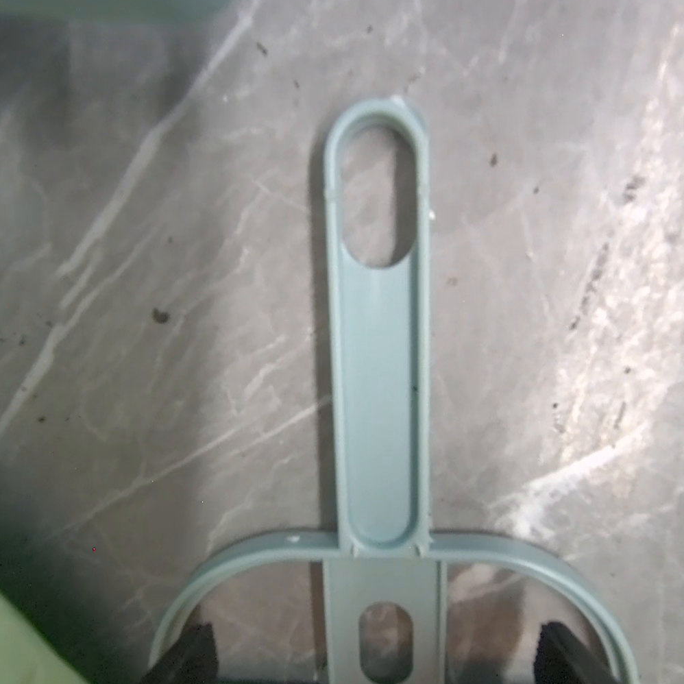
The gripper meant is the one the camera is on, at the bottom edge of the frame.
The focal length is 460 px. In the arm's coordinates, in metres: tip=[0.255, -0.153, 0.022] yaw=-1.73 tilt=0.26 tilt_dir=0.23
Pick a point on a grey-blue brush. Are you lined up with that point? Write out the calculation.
Grey-blue brush: at (380, 383)
Spot straight below the gripper: (378, 614)
Error right in the image ≈ 0.001 m
Error up in the image ≈ 0.051 m
Image right, in the arm's axes = (cos(yaw), sin(yaw)) = (cos(-1.73), sin(-1.73)) = (-0.159, -0.987)
Image up, in the arm's axes = (-sin(yaw), cos(yaw)) = (0.987, -0.159)
Move = error right * image right + error up * image up = 0.001 * (-0.159, -0.987) + 0.051 * (0.987, -0.159) = (0.050, -0.009) m
Target = tip + move = (0.255, -0.153) + (0.050, -0.009) = (0.305, -0.162) m
Distance to move = sqrt(0.050^2 + (-0.009)^2) = 0.051 m
Lined up (within 0.02 m)? 0.051 >= 0.02, so no
